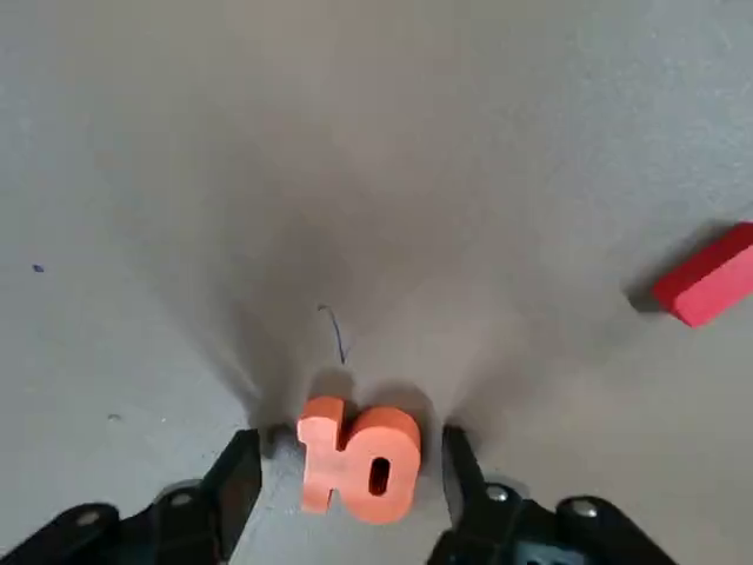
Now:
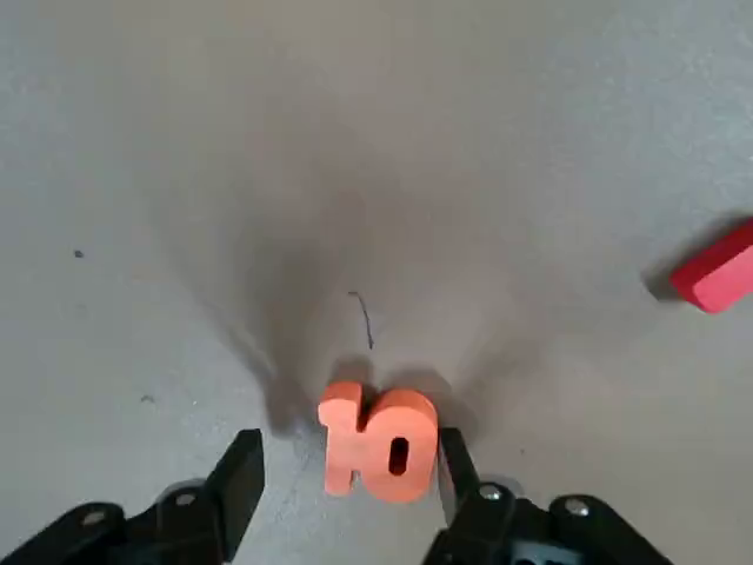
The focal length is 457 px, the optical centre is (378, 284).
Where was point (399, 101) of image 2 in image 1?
[373, 108]
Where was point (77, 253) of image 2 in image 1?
[36, 268]
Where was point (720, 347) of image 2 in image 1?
[703, 360]
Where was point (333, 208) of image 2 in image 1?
[306, 219]
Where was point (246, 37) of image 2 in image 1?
[212, 40]
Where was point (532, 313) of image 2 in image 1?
[513, 326]
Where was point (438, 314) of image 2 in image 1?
[416, 328]
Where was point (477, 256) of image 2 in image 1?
[455, 268]
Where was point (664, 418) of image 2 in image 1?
[647, 432]
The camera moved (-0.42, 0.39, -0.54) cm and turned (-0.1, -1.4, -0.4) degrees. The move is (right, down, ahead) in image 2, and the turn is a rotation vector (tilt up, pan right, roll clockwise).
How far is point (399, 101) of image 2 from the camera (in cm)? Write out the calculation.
Same point in image 1: (373, 108)
Lens distortion: small
Without the rotation = (373, 108) rotated by (0.1, 1.4, 0.4) degrees = (385, 107)
Shift in x = 385 - 399 = -14 px
Pixels from centre = 385 - 378 = 7 px
Depth = (focal length · move right - pixels from centre · move ahead) / shift = (457 · (-0.42) - 7 · (-0.54)) / (-14) = (-191.94 - (-3.78)) / (-14) = -188.16 / (-14) = 13.4 cm
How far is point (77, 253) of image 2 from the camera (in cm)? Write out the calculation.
Same point in image 1: (36, 268)
Lens distortion: small
Without the rotation = (36, 268) rotated by (0.1, 1.4, 0.4) degrees = (53, 265)
Shift in x = 53 - 77 = -24 px
Pixels from centre = 53 - 378 = -325 px
Depth = (focal length · move right - pixels from centre · move ahead) / shift = (457 · (-0.42) - (-325) · (-0.54)) / (-24) = (-191.94 - 175.5) / (-24) = -367.44 / (-24) = 15.3 cm
